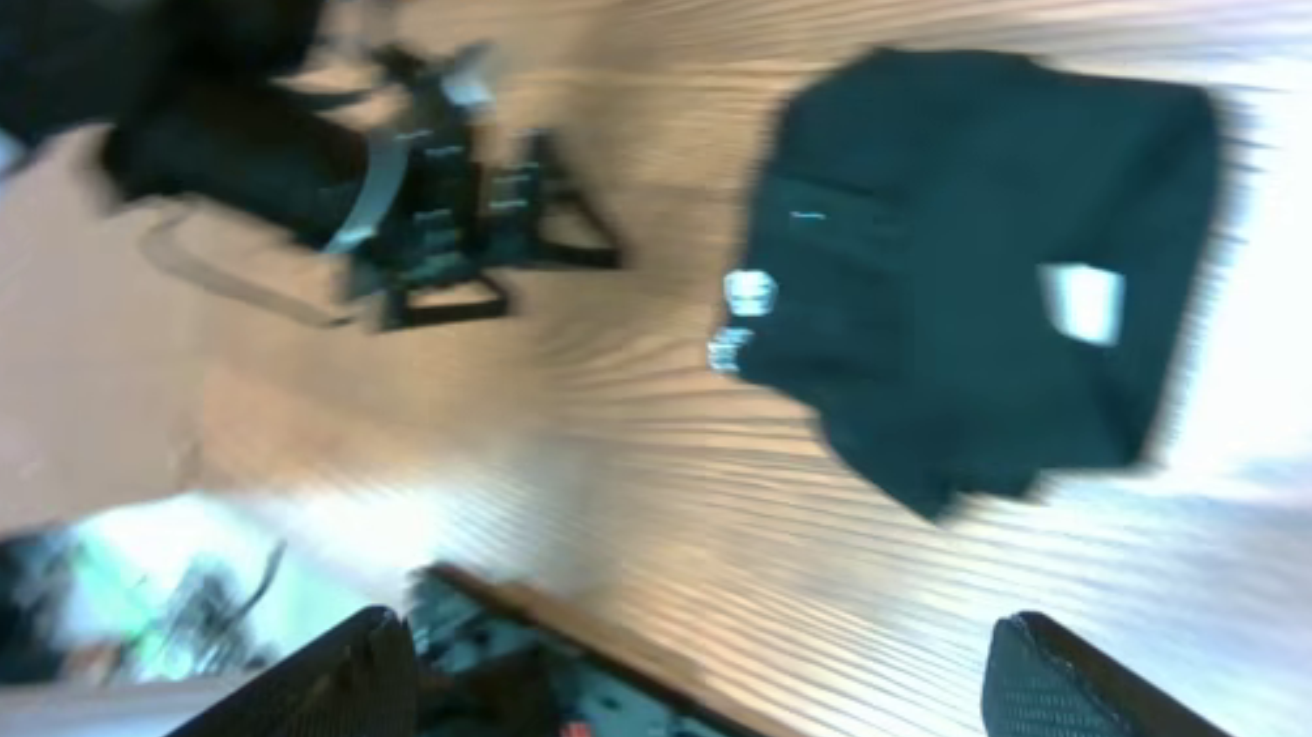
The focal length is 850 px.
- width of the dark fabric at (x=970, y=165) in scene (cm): 19.9
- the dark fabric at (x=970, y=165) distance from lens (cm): 35.5
